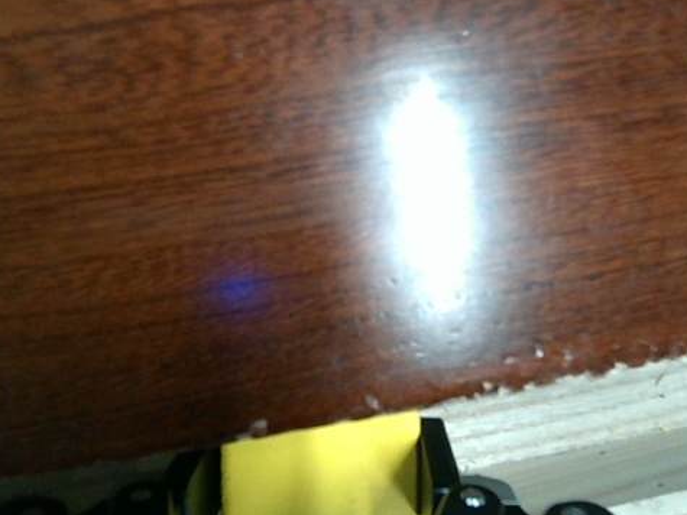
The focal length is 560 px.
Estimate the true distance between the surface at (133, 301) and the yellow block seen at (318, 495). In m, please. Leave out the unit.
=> 0.074
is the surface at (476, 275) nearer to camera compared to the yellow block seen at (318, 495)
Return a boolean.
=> True
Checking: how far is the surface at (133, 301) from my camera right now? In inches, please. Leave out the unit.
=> 3.8
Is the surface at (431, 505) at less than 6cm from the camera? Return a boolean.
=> False
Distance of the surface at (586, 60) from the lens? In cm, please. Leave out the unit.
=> 10.5
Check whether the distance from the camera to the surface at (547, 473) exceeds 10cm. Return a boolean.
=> True
